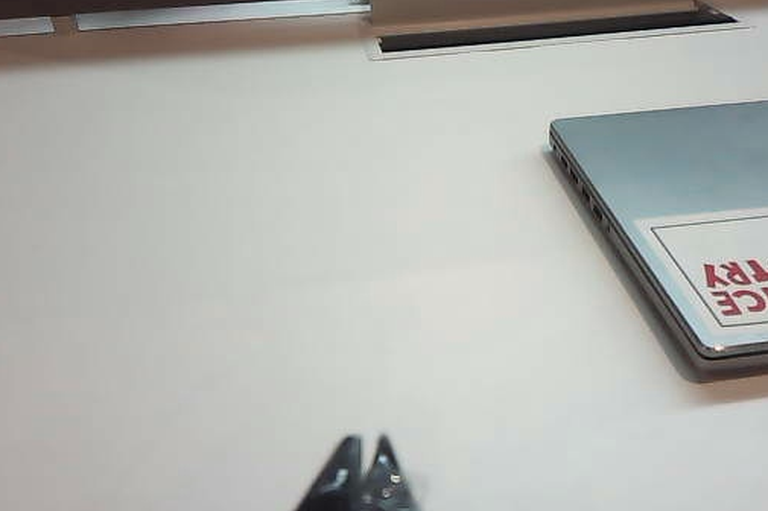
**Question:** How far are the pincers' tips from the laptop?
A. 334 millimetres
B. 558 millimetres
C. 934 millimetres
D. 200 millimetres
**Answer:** A

